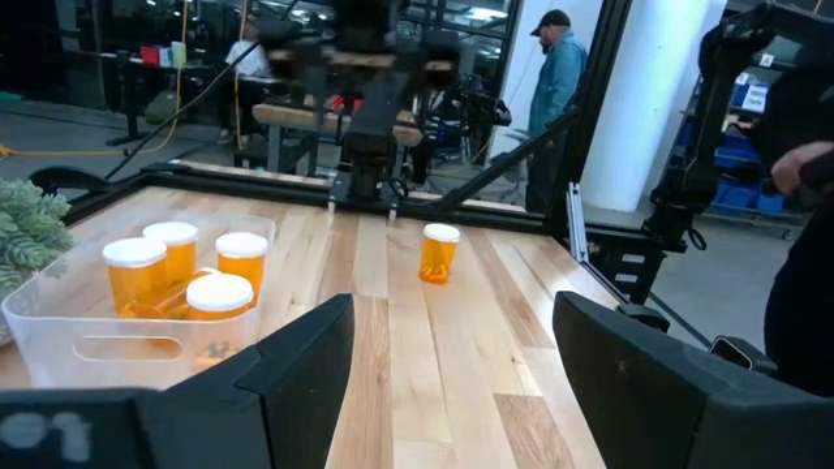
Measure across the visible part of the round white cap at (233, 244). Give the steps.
Physical size: about 4.0 cm
Edge pixels: (215, 244), (267, 244)
Size in pixels = 267 - 215 = 52 px
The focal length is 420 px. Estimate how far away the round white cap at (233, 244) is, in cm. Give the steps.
Depth = focal length * physical size / size in pixels = 420 * 4.0 / 52 = 32.3 cm
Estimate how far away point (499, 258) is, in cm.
66.2
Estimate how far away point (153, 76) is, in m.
3.43
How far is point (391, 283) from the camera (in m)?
0.53
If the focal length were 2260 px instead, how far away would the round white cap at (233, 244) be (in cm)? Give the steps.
Depth = focal length * physical size / size in pixels = 2260 * 4.0 / 52 = 173.8 cm
